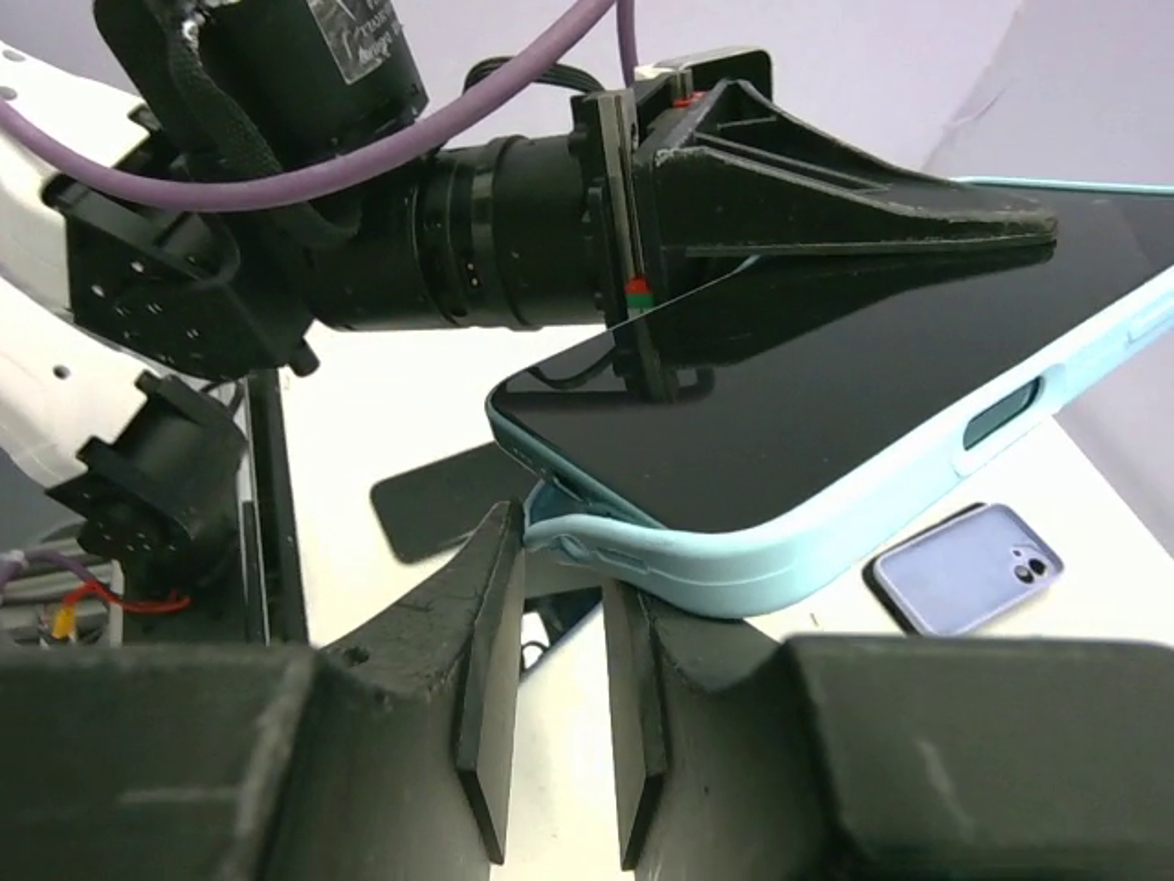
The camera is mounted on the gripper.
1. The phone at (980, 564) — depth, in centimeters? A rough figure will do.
57 cm
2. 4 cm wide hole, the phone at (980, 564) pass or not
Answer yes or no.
no
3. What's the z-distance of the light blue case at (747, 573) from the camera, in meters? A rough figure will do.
0.09 m
